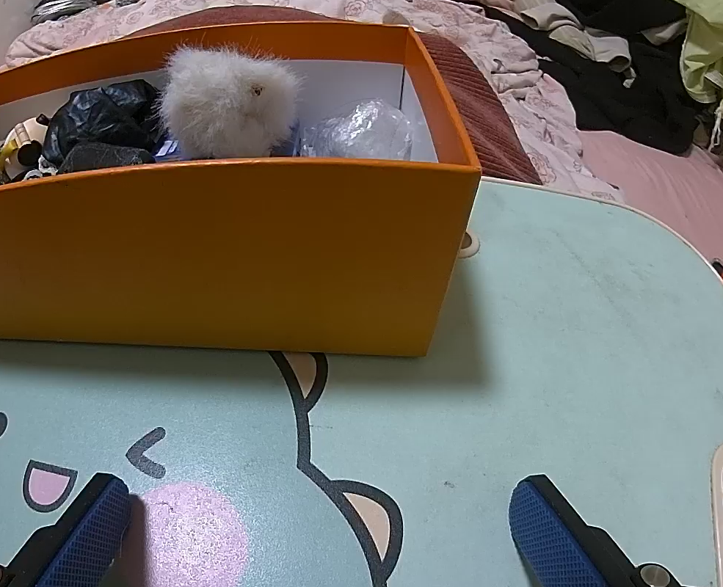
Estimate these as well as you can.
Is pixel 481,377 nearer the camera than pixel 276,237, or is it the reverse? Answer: Pixel 276,237.
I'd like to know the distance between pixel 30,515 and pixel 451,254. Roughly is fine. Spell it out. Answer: Thirteen centimetres.
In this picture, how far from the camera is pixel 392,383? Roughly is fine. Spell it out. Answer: Thirteen centimetres.
